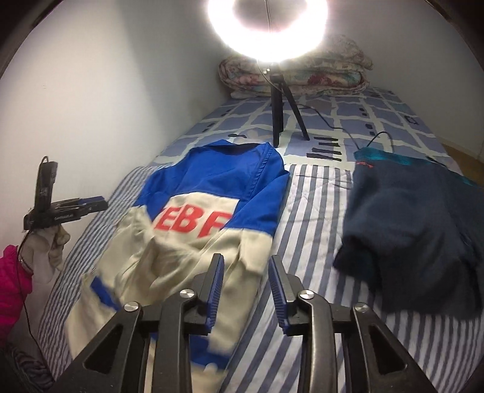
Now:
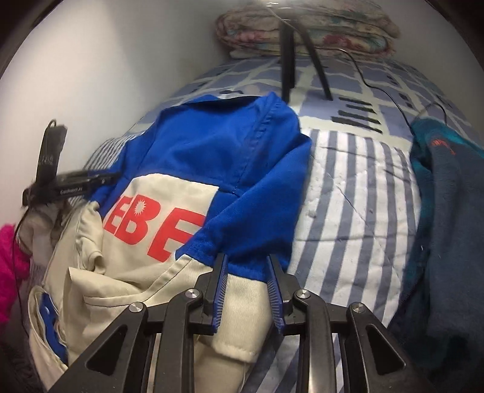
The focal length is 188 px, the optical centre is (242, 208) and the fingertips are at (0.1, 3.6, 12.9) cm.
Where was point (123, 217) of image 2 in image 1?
[177, 218]
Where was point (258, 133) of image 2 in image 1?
[260, 169]
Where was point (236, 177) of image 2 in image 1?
[249, 193]
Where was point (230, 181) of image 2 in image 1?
[245, 195]
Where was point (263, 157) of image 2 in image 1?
[263, 182]
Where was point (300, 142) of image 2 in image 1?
[283, 173]
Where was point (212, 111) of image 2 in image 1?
[227, 152]
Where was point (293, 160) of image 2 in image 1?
[278, 182]
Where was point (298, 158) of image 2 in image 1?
[281, 182]
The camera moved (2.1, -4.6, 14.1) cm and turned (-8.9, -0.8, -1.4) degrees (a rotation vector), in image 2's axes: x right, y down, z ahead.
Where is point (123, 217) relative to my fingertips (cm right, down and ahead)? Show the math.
In image 1: (177, 218)
Lens distortion: too large to triangulate
Estimated depth ≈ 18.0 cm
Right of the camera ≈ -13.4 cm
Down from the camera ≈ 1.0 cm
Offset = (right, down, depth) - fingertips = (-13.4, 1.0, 18.0) - (0.1, 3.6, 12.9) = (-13.5, -2.6, 5.1) cm
Between the fingers? no
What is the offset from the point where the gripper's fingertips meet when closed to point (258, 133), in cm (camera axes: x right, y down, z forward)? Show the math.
In image 1: (260, 169)
Lens distortion: small
With the camera's turn undone = (260, 169) rotated by (8.9, 0.8, 1.4) degrees = (265, 138)
Parallax in x = 265 - 258 = 7 px, too small to triangulate
Estimated depth ≈ 18.7 cm
Right of the camera ≈ 1.7 cm
Down from the camera ≈ -8.0 cm
Offset = (right, down, depth) - fingertips = (1.7, -8.0, 18.7) - (0.1, 3.6, 12.9) = (1.6, -11.6, 5.8) cm
Between the fingers? no
